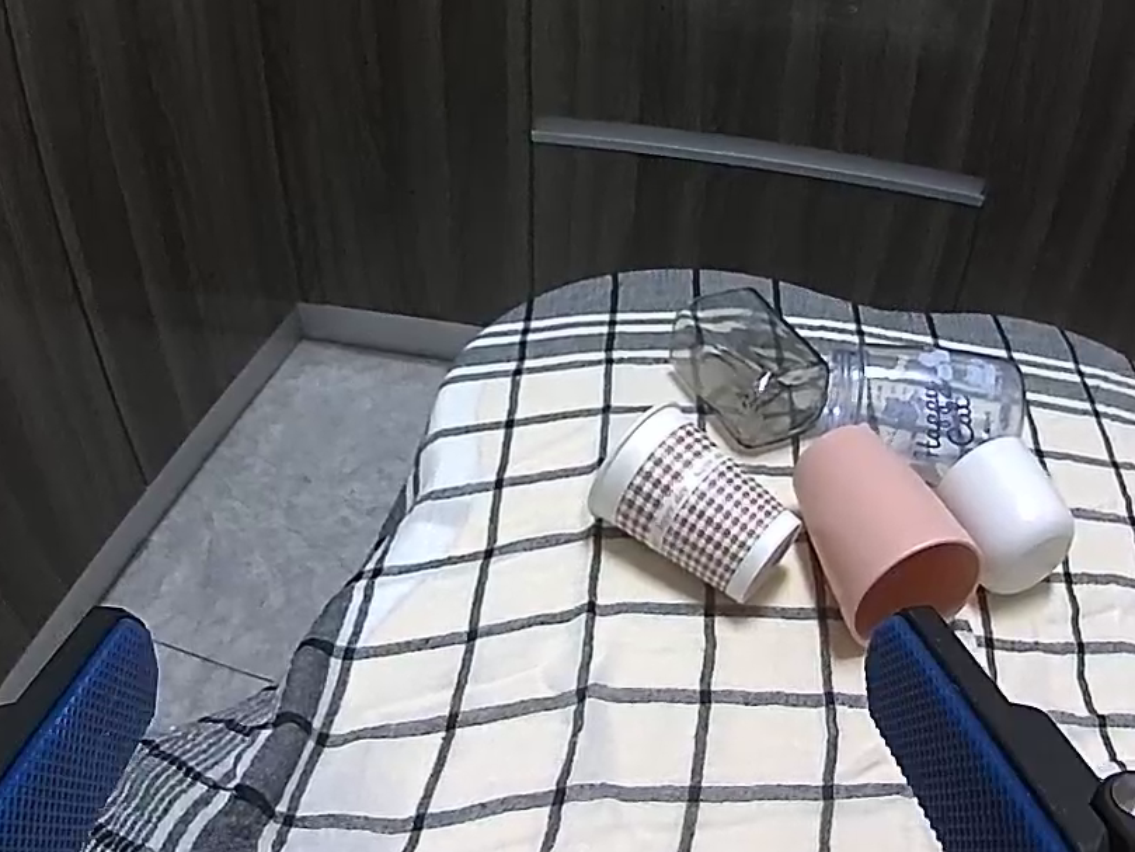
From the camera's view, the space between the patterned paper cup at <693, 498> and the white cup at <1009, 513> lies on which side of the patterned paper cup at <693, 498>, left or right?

Right.

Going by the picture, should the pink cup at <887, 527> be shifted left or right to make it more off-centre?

Right.

